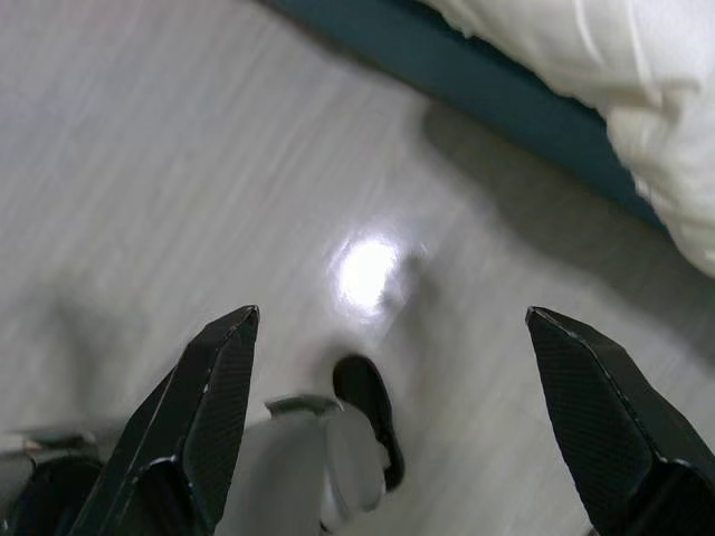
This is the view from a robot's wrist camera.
Can you tell how much farther the camera is from pixel (333, 82) than from pixel (220, 351)? (Unit: centimetres)
57.4

does pixel (536, 489) sit further than 40 cm away from the lens
(yes/no)
yes

Check whether the distance from the camera to pixel (175, 315) is below 30 cm. (yes/no)
no

I need to know if pixel (346, 285) is closer than 160 cm to the camera. (yes/no)
yes

I'd like the distance from the camera to pixel (461, 335). (Unit: centimetres)
64.1

Quick one: depth of pixel (191, 217)? (Unit: centimetres)
67.1

